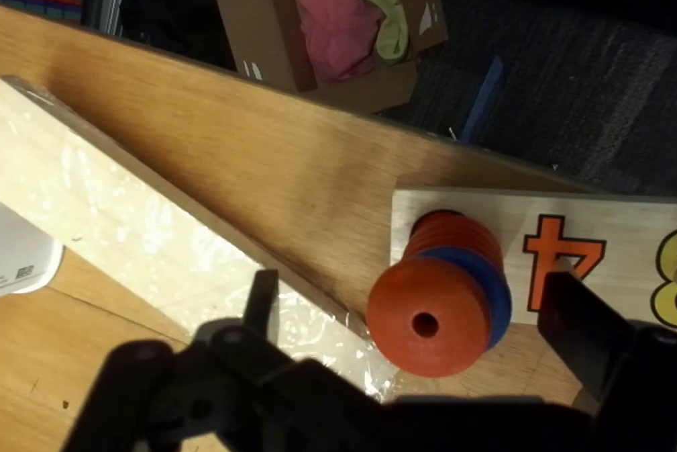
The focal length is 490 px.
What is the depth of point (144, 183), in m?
0.21
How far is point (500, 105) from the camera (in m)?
0.98
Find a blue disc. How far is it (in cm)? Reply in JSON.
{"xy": [499, 305], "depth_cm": 15.2}
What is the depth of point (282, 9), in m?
0.92
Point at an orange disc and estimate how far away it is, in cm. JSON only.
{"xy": [400, 325], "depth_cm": 14.6}
